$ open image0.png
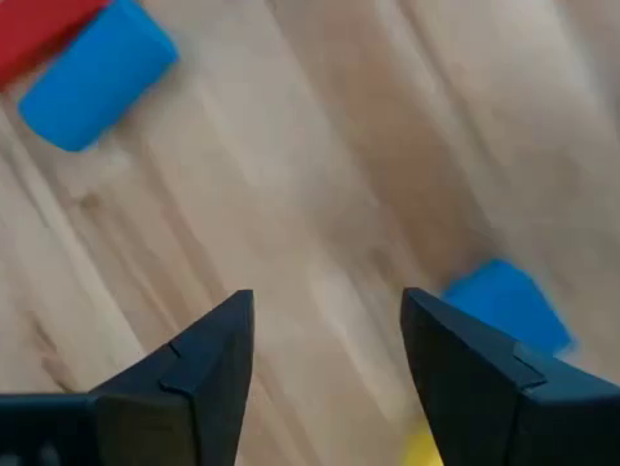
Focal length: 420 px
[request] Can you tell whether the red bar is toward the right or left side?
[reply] left
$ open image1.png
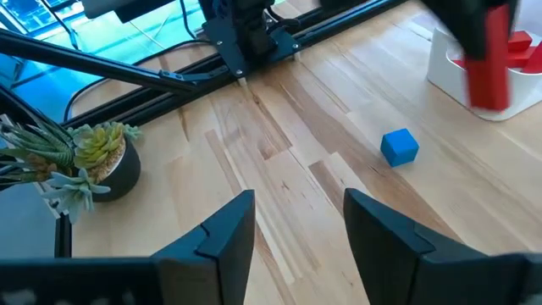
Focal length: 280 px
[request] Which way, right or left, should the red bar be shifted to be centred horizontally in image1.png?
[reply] left
